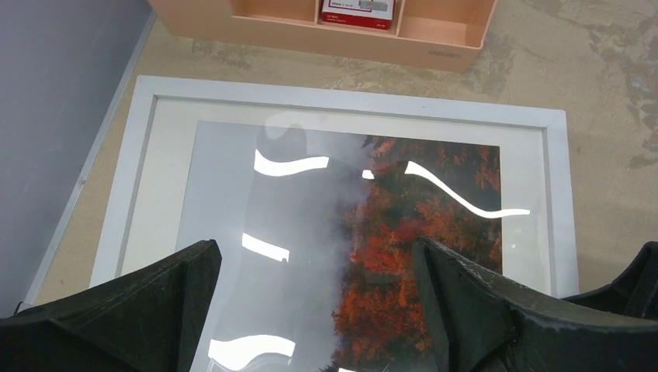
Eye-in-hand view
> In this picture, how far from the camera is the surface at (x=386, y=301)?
30.5 centimetres
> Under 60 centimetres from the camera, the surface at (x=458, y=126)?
Yes
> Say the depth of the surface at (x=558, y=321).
6.3 centimetres
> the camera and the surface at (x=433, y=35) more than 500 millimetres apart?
No
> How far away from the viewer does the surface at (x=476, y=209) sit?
32.5 centimetres
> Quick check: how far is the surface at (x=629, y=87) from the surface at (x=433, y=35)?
21.9 centimetres
